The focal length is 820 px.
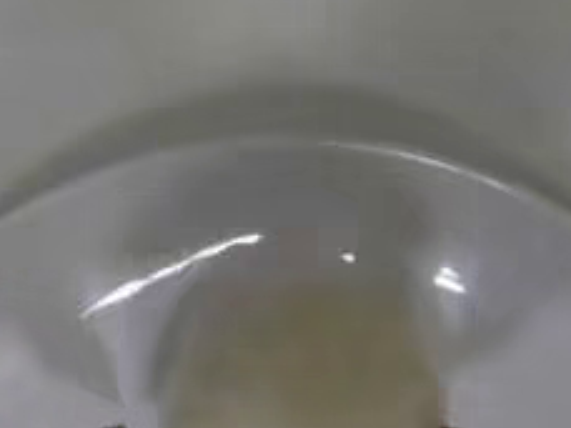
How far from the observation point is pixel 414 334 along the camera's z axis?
24.8 centimetres

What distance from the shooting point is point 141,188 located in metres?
0.224

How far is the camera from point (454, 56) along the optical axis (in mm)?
268

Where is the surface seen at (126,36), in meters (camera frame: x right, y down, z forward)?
(-0.049, -0.054, 0.252)

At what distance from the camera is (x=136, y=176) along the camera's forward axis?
0.223 m

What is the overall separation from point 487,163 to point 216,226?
9.3 centimetres

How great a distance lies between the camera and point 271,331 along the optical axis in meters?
0.241

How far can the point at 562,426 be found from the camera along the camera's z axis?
0.254m

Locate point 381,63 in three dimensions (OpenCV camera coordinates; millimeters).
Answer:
(30, -47, 264)

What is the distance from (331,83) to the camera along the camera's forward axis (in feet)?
0.855

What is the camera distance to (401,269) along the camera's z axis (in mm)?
242

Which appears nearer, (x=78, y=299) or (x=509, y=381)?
(x=78, y=299)

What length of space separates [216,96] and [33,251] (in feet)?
0.244

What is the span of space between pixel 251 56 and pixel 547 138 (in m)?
0.099

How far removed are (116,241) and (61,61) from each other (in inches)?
2.46

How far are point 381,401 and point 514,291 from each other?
51 millimetres

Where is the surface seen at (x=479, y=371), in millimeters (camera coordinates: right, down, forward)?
(59, 48, 251)

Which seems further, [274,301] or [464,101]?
[464,101]

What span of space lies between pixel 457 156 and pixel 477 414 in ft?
0.265

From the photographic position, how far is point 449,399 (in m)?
0.251

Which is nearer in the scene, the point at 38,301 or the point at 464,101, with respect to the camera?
the point at 38,301
